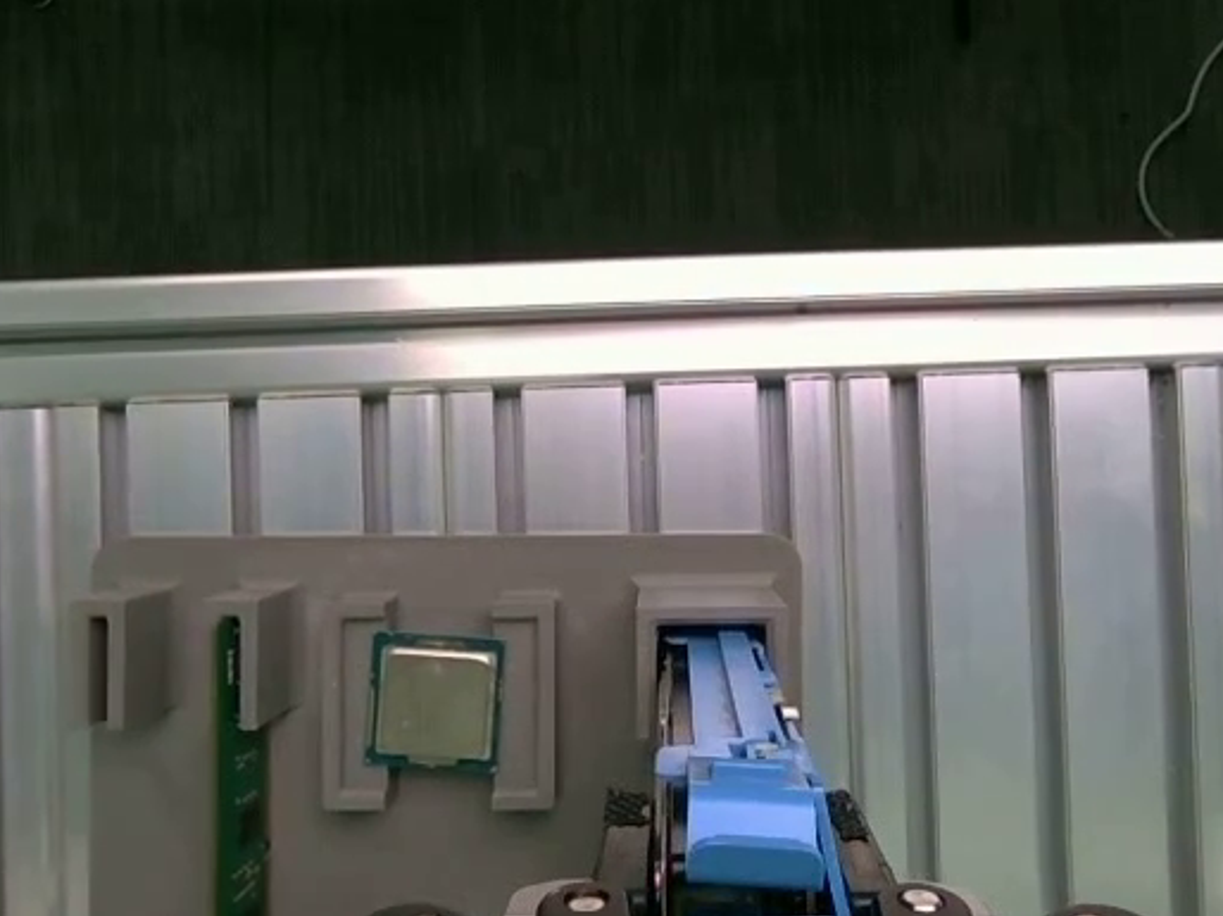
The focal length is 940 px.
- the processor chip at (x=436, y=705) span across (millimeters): 36
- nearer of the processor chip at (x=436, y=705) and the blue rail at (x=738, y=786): blue rail
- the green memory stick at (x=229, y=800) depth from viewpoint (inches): 10
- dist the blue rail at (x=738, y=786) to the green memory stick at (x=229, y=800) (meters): 0.18
